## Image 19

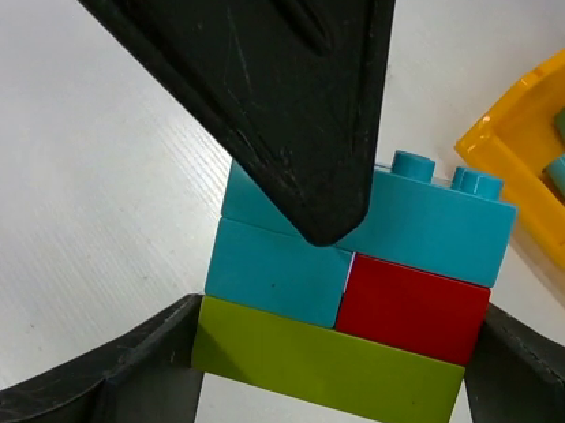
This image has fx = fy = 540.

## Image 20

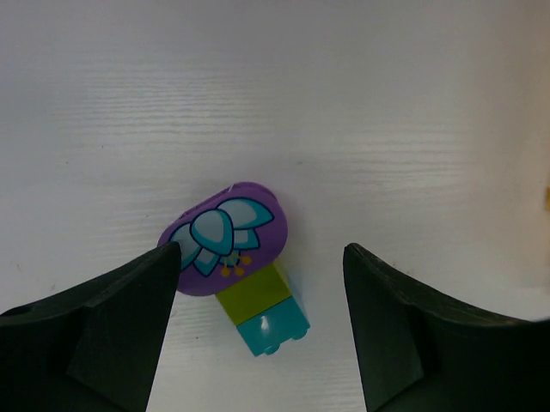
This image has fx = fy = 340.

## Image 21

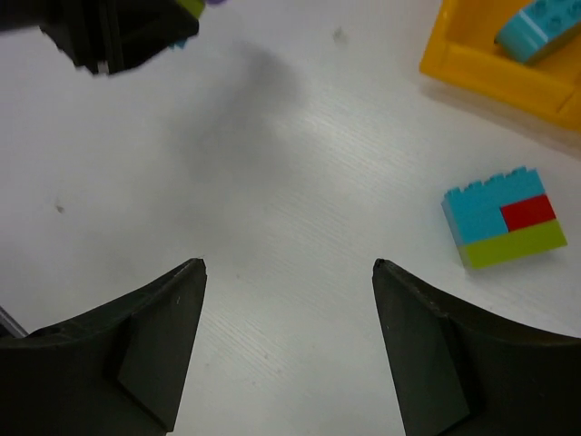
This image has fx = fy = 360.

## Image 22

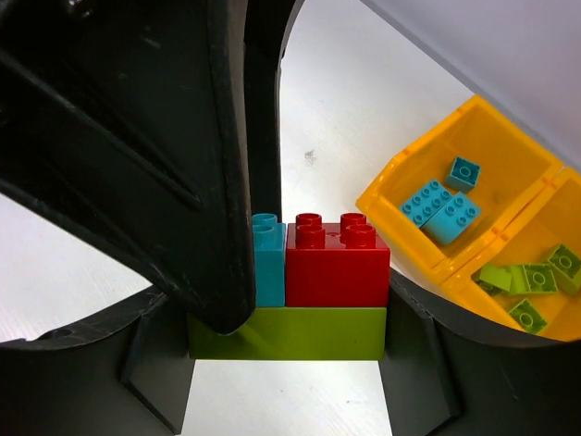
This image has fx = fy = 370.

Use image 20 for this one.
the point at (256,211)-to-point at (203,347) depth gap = 4.4 centimeters
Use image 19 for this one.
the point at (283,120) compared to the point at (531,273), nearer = the point at (283,120)
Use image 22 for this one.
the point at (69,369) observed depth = 5.6 centimeters
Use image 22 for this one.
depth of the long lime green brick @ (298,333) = 11.6 centimeters
